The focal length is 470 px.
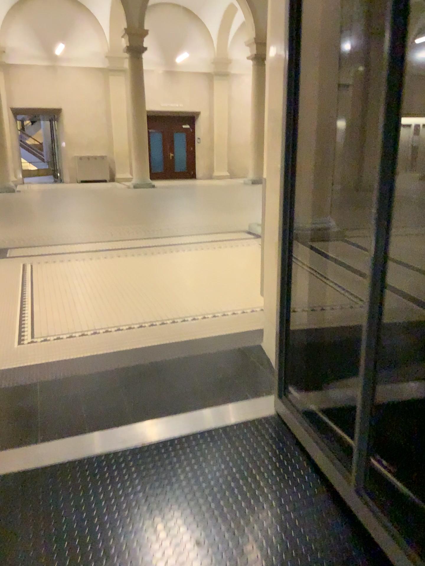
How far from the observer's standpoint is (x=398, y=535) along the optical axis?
4.68 ft

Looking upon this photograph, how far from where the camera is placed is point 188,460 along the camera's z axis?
1916mm

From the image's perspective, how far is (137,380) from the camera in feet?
8.43

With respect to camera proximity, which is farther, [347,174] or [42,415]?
[42,415]

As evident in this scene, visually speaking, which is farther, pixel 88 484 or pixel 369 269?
pixel 88 484

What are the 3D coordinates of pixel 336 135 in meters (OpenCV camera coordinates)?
(0.49, -0.55, 1.83)

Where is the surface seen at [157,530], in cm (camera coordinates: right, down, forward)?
(-18, 85, 158)

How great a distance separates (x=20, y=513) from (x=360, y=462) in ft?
3.85

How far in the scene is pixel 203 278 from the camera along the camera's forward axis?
4.59 meters

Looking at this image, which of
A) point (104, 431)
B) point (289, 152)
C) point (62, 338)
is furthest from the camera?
point (62, 338)

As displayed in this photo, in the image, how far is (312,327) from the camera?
2010mm

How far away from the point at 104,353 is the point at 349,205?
73.1 inches

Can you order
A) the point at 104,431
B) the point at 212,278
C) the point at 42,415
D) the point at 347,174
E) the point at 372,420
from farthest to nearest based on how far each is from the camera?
the point at 212,278 → the point at 42,415 → the point at 104,431 → the point at 347,174 → the point at 372,420

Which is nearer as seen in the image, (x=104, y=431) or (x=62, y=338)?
(x=104, y=431)

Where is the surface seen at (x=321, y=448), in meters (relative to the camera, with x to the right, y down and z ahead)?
(0.42, 0.67, 1.82)

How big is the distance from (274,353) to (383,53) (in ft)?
5.06

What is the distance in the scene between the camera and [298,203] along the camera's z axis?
6.36 ft

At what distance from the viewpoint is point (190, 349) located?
9.92ft

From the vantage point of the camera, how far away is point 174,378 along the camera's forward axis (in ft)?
8.52

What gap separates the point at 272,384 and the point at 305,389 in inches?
14.6

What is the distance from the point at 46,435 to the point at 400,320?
1536mm

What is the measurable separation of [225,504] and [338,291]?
90cm

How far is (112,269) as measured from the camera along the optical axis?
4.99 m
